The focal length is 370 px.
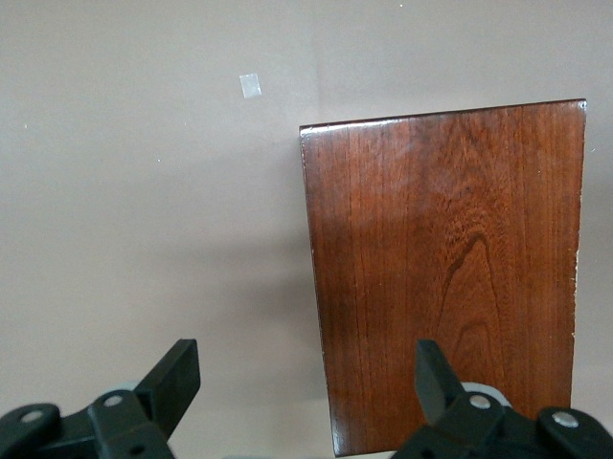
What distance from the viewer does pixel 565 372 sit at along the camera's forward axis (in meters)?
0.382

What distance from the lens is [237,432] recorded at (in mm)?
622

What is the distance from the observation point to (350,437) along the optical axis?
1.264 feet

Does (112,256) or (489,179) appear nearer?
(489,179)

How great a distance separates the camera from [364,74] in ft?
1.671

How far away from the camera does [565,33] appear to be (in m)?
0.508

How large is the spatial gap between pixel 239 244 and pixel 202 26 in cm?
30.1

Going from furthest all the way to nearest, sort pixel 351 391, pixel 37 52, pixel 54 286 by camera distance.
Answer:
1. pixel 54 286
2. pixel 37 52
3. pixel 351 391

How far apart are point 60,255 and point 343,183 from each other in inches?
18.21

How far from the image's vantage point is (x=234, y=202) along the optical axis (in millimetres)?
540

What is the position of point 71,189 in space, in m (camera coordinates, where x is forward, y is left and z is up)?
(0.529, 0.342, 0.063)

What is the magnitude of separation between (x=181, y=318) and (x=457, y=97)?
0.524 meters

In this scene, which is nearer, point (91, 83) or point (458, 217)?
point (458, 217)

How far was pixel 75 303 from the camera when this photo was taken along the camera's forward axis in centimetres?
56.4

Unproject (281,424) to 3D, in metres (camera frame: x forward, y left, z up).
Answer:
(0.622, 0.048, -0.321)

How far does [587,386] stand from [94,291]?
32.50 inches

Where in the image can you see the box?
[446, 276]

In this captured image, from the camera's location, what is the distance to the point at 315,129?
323mm
